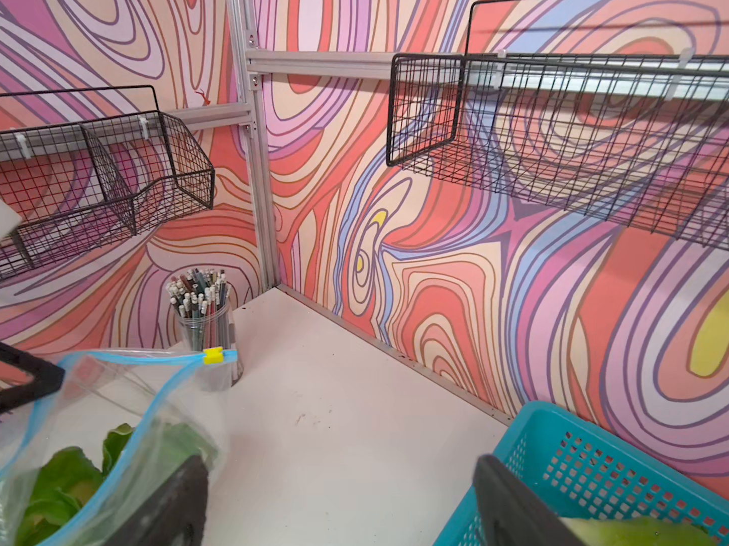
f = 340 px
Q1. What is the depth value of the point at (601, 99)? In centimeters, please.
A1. 36.4 cm

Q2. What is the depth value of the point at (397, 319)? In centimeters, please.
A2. 66.9 cm

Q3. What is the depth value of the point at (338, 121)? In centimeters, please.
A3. 59.2 cm

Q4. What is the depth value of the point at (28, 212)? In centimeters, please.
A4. 44.4 cm

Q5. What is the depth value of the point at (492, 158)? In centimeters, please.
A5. 46.5 cm

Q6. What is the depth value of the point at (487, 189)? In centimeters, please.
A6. 48.7 cm

